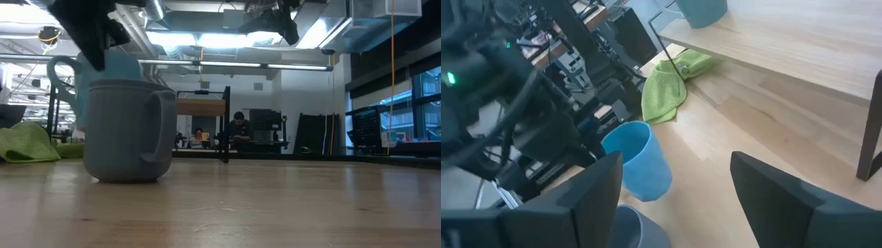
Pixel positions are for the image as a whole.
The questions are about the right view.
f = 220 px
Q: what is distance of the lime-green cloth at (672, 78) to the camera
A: The lime-green cloth at (672, 78) is at a depth of 0.541 m.
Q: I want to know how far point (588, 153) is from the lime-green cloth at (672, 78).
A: The estimated distance from the lime-green cloth at (672, 78) to point (588, 153) is 0.315 m.
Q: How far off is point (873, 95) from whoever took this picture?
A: The photo places point (873, 95) at a depth of 0.182 m.
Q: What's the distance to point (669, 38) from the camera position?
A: The distance from the camera to point (669, 38) is 0.446 m.
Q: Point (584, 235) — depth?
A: The photo places point (584, 235) at a depth of 0.064 m.
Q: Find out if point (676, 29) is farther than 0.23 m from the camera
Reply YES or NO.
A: YES
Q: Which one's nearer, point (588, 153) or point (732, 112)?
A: Checking point (588, 153) against point (732, 112), the one with less depth is point (588, 153).
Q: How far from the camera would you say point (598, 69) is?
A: The distance between the lens and point (598, 69) is 0.486 m.
